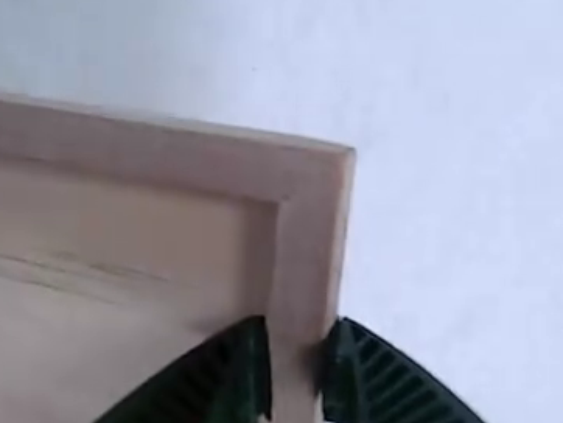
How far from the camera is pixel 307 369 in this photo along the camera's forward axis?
5.26 inches

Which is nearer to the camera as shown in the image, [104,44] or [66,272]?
[66,272]

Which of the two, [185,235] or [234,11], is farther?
[234,11]

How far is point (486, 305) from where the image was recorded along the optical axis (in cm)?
20.6

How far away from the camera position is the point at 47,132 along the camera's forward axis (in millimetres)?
133

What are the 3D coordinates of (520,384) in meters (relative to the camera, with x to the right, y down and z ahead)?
(0.073, 0.053, 0.214)

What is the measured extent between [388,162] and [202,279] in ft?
0.245

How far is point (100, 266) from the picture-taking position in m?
0.143

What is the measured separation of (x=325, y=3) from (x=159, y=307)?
0.088 meters

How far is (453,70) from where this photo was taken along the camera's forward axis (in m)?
0.184

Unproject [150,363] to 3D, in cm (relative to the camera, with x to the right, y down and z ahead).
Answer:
(-2.7, 3.2, 14.7)

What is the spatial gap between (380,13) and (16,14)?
0.092 m

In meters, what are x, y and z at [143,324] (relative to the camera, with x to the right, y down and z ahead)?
(-0.028, 0.023, 0.145)

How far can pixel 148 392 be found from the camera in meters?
0.106

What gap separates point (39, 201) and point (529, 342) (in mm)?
145

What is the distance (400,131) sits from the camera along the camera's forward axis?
18.9cm

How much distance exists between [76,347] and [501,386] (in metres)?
0.130

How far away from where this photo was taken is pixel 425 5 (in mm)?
179

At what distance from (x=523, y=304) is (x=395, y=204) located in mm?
49

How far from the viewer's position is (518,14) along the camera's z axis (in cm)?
17.9

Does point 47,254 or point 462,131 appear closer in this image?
point 47,254
